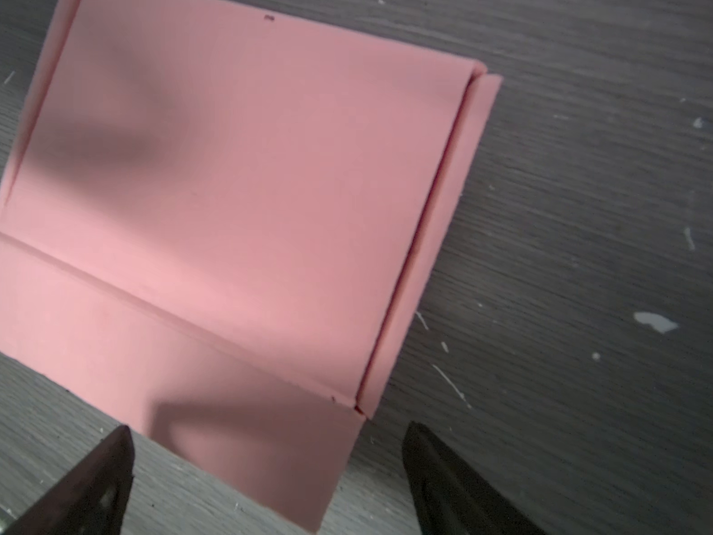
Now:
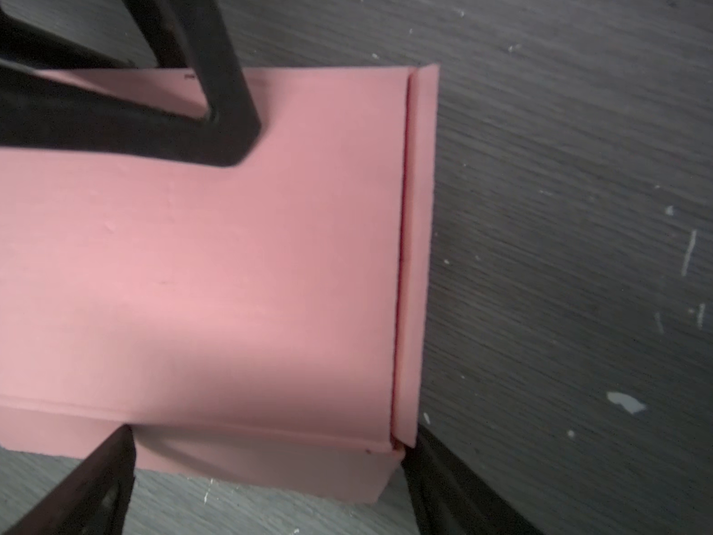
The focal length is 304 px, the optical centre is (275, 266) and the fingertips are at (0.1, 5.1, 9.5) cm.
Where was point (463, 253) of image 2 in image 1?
[476, 184]
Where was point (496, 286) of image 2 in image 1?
[512, 214]
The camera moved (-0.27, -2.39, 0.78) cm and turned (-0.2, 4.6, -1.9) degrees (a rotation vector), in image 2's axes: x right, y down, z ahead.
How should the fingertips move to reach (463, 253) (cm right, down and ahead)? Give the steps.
Match in image 1: (476, 184)
Lens distortion: small
With the camera's turn undone = (476, 184) rotated by (0.2, -4.6, 1.9) degrees = (445, 193)
Parallax in y = 193 - 253 = -60 px
Pixels from centre = 193 - 266 = -73 px
Depth = (focal length · move down - pixels from centre · move ahead) / parallax = (304 · (-2.39) - (-73) · 0.78) / (-60) = (-726.56 - (-56.94)) / (-60) = -669.62 / (-60) = 11.2 cm
Right of the camera = (x - centre x) · depth / focal length = (463 - 275) · 11.2 / 304 = 6.9 cm
Down from the camera = (y - centre y) · depth / focal length = (253 - 266) · 11.2 / 304 = -0.5 cm
From the fingertips = (right, down, depth) - fingertips = (6.9, -0.5, 11.2) - (0.1, 5.1, 9.5) = (6.8, -5.6, 1.7) cm
Between the fingers? no
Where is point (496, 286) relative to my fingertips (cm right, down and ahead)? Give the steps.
Match in image 1: (512, 214)
Lens distortion: small
With the camera's turn undone = (512, 214) rotated by (0.2, -4.6, 1.9) degrees = (477, 223)
Parallax in y = 223 - 286 = -63 px
Pixels from centre = 223 - 266 = -43 px
Depth = (focal length · move down - pixels from centre · move ahead) / parallax = (304 · (-2.39) - (-43) · 0.78) / (-63) = (-726.56 - (-33.54)) / (-63) = -693.02 / (-63) = 11.0 cm
Right of the camera = (x - centre x) · depth / focal length = (496 - 275) · 11.0 / 304 = 8.0 cm
Down from the camera = (y - centre y) · depth / focal length = (286 - 266) · 11.0 / 304 = 0.7 cm
From the fingertips = (right, down, depth) - fingertips = (8.0, 0.7, 11.0) - (0.1, 5.1, 9.5) = (7.9, -4.4, 1.5) cm
Between the fingers? no
